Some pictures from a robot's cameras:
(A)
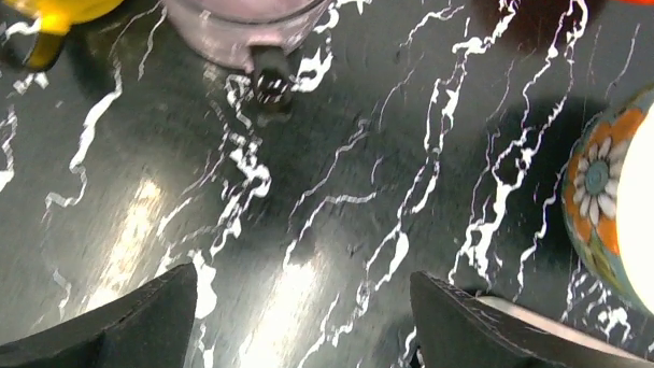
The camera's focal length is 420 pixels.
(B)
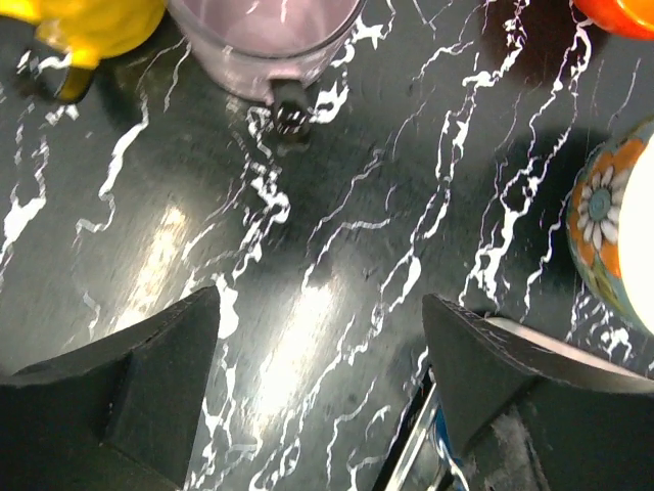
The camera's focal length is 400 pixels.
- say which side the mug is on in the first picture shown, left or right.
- right
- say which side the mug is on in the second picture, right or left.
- right
